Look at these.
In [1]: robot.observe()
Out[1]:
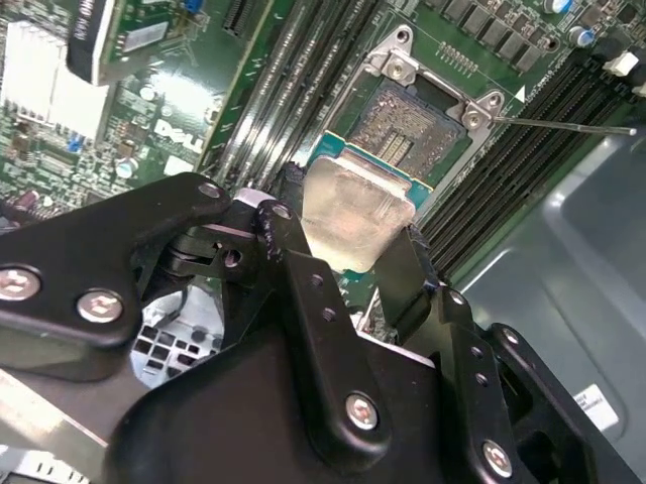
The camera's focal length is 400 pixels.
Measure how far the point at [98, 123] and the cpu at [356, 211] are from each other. 5.5 inches
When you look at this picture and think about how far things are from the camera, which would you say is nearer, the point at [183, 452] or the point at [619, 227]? the point at [183, 452]
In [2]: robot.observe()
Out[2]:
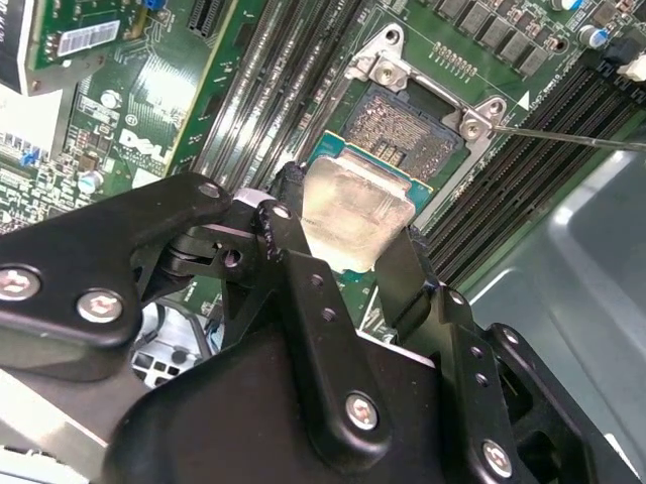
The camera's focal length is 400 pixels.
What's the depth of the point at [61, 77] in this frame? 4.8 inches
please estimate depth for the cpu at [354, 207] 5.7 inches
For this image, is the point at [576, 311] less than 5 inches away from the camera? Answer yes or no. no
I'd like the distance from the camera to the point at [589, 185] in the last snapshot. 7.6 inches
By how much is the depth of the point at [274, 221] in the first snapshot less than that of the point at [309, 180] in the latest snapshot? 1.2 inches
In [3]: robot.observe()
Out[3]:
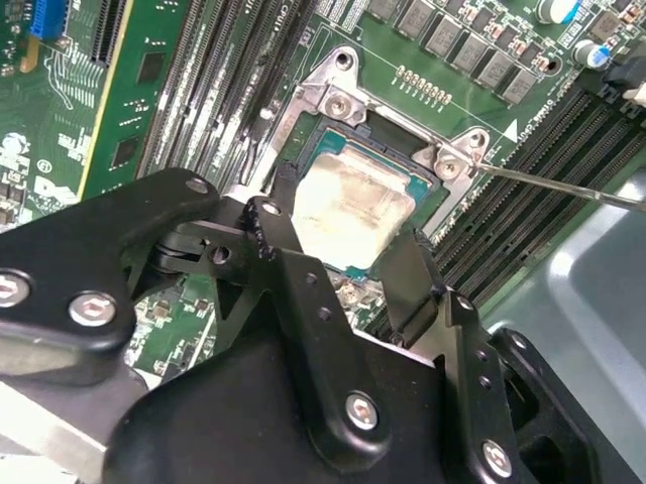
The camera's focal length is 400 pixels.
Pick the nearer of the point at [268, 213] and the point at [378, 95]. the point at [268, 213]
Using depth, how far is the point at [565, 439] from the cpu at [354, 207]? 3.8 inches
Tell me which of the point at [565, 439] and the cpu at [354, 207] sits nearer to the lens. the point at [565, 439]
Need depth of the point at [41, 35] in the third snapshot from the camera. 4.7 inches
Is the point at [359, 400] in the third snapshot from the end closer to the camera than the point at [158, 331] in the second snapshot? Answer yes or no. yes
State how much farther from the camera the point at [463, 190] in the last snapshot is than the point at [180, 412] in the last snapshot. 4.0 inches
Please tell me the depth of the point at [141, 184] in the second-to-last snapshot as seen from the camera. 7.9 inches
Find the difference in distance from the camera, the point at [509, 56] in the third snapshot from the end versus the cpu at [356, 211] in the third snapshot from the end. 1.3 inches
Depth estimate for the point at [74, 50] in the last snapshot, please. 5.1 inches
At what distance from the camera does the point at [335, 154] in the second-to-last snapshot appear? 5.4 inches
